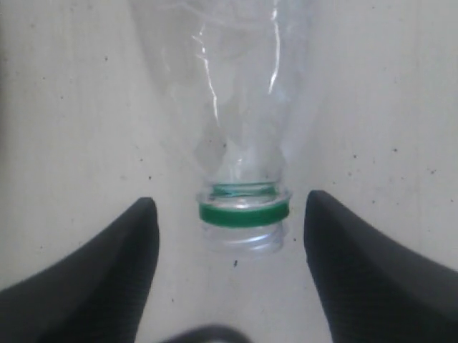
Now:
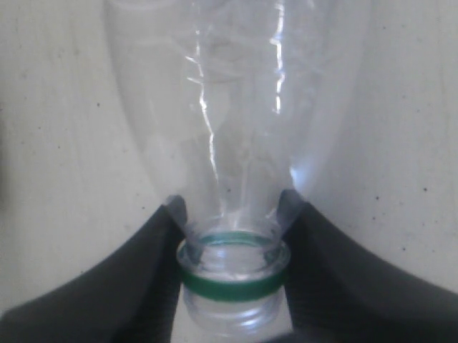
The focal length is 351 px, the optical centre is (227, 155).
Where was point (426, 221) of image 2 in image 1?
[394, 177]
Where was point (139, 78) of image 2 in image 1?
[149, 37]
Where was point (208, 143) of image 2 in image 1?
[209, 102]
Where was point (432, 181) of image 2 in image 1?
[402, 144]
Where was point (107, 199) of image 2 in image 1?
[106, 150]
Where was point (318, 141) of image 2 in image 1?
[309, 105]
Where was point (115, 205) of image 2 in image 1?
[114, 155]
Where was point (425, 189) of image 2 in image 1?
[395, 150]
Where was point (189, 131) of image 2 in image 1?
[192, 90]
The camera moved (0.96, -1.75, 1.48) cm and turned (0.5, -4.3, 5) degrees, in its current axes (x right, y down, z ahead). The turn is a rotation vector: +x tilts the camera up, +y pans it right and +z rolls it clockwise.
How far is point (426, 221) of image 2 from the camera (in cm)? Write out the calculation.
In image 1: (394, 177)
Lens distortion: small
Corrected for the turn = (394, 177) rotated by (-0.5, 4.3, -5) degrees = (429, 165)
Parallax in y = 165 − 221 = -56 px
Pixels from centre = 165 − 155 = 10 px
Depth = (focal length × move down − pixels from centre × move ahead) / parallax = (351 × (-1.75) − 10 × 1.48) / (-56) = (-614.25 − 14.8) / (-56) = -629.05 / (-56) = 11.2 cm
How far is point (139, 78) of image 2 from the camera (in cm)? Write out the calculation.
In image 1: (149, 37)
Lens distortion: small
Corrected for the turn = (149, 37) rotated by (-0.5, 4.3, -5) degrees = (167, 48)
Parallax in y = 48 − 78 = -30 px
Pixels from centre = 48 − 155 = -107 px
Depth = (focal length × move down − pixels from centre × move ahead) / parallax = (351 × (-1.75) − (-107) × 1.48) / (-30) = (-614.25 − (-158.36)) / (-30) = -455.89 / (-30) = 15.2 cm
